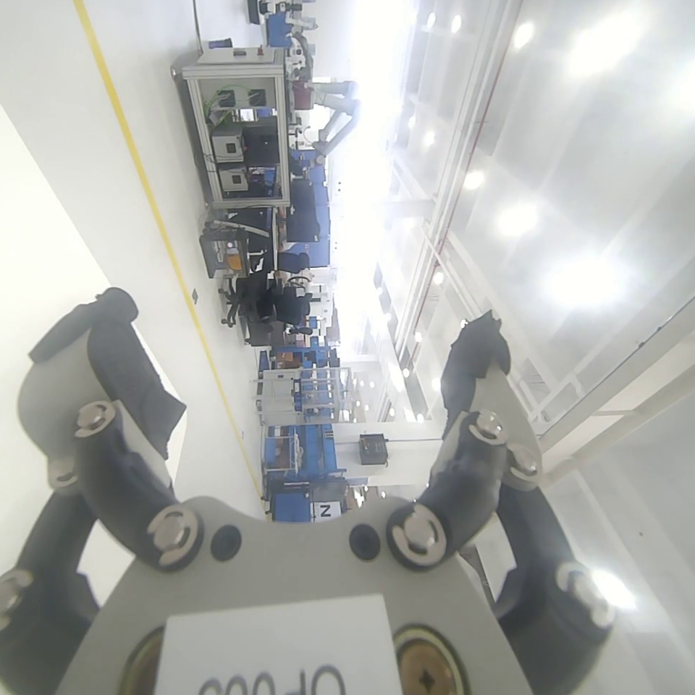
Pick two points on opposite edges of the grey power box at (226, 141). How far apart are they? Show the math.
Actual size ≈ 35.7 cm
Endpoints: (226, 125), (228, 162)
Size in pixels = √((228 - 226)² + (162 - 125)²) = 37 px
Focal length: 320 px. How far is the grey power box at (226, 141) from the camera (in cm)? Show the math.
Depth = focal length · actual size / size in pixels = 320 · 35.7 / 37 = 308.8 cm
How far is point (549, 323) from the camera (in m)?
4.877
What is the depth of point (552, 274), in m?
4.708
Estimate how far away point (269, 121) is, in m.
3.274
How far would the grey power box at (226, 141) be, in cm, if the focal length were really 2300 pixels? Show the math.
Depth = focal length · actual size / size in pixels = 2300 · 35.7 / 37 = 2219.2 cm
